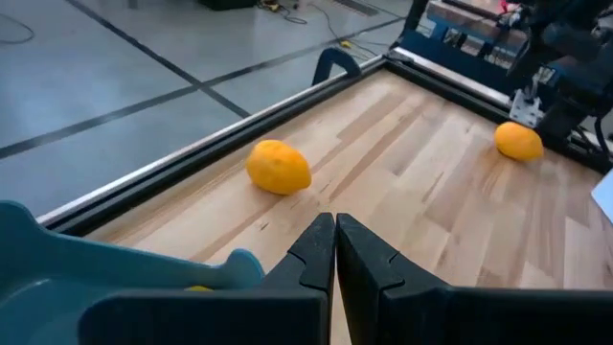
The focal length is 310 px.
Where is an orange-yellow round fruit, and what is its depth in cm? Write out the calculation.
Position in the image: (278, 166)
Edge pixels: (251, 153), (308, 185)
Span in pixels = sqrt((308 - 251)^2 + (185 - 153)^2) = 65 px
Actual span: about 7.3 cm
Depth = focal length * actual span / span in pixels = 310 * 7.3 / 65 = 34.8 cm
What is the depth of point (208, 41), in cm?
268.2
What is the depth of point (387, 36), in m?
3.770
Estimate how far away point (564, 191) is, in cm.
49.9
